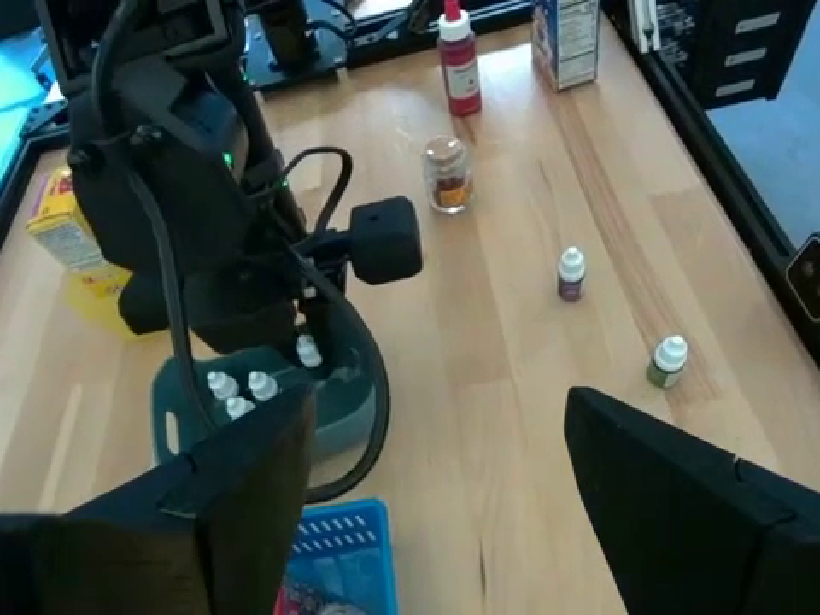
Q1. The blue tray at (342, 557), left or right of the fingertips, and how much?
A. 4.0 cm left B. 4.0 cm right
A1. A

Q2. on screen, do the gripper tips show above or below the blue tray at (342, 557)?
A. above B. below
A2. A

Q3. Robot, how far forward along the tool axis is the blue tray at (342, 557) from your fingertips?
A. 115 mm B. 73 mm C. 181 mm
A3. C

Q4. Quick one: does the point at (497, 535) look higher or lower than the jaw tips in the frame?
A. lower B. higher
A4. A

